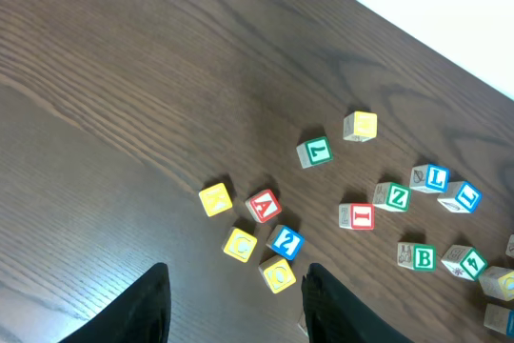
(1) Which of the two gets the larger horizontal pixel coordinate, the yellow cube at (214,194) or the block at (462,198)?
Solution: the block
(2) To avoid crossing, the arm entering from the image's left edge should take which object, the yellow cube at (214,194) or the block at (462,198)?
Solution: the yellow cube
